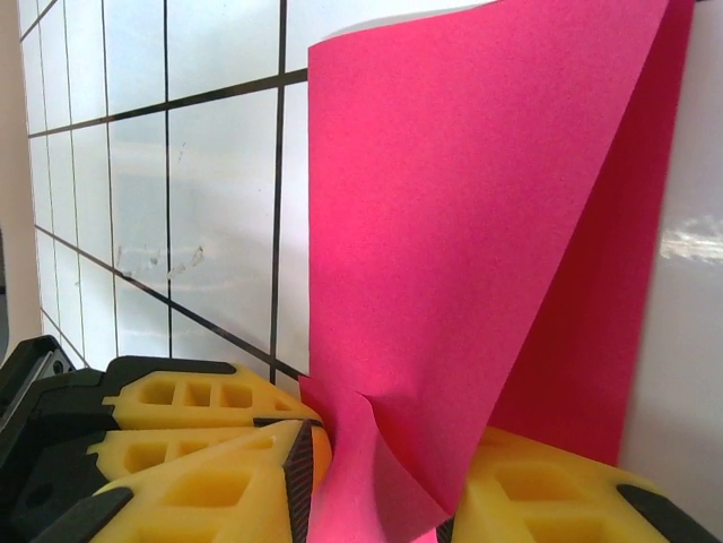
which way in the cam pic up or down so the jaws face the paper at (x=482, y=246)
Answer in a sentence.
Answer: Aiming the end effector at the paper at (x=482, y=246) requires, in the camera image, a move up.
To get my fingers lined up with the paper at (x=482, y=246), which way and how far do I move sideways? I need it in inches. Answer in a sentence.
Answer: The left-right offset of the paper at (x=482, y=246) with respect to the end effector is 0.9 inches right.
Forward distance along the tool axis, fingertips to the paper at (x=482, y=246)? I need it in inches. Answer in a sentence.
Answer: Along the tool axis, the paper at (x=482, y=246) sits beyond the tool tip by 0.7 inches.
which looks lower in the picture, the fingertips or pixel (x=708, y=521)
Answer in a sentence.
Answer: In the picture, pixel (x=708, y=521) appears lower than the fingertips.
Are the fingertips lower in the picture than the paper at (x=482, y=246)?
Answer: Yes.
